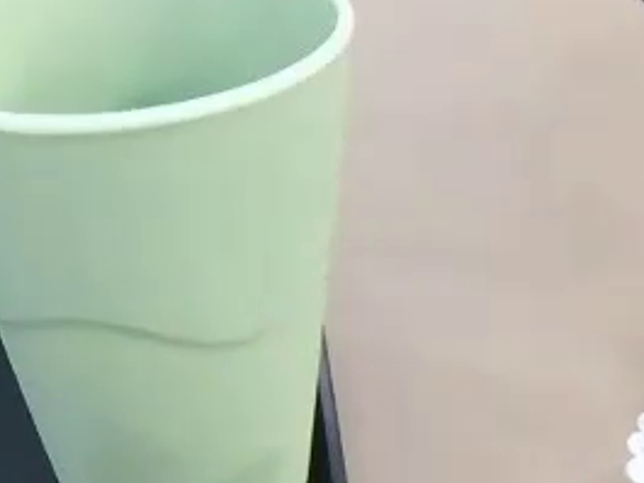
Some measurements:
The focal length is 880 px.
[INFO] which farther the spot at pixel (x=290, y=287) vs the spot at pixel (x=360, y=336): the spot at pixel (x=360, y=336)
[INFO] the spot at pixel (x=550, y=98) distance to camera: 0.487 meters
[INFO] distance from the spot at pixel (x=557, y=146) to the spot at pixel (x=339, y=399): 0.210 meters
[INFO] the spot at pixel (x=470, y=467) range from camera: 0.276 meters
[INFO] sensor-to-spot at pixel (x=339, y=399) distance: 0.301 meters
[INFO] distant one of the spot at pixel (x=224, y=374), the spot at pixel (x=557, y=146): the spot at pixel (x=557, y=146)
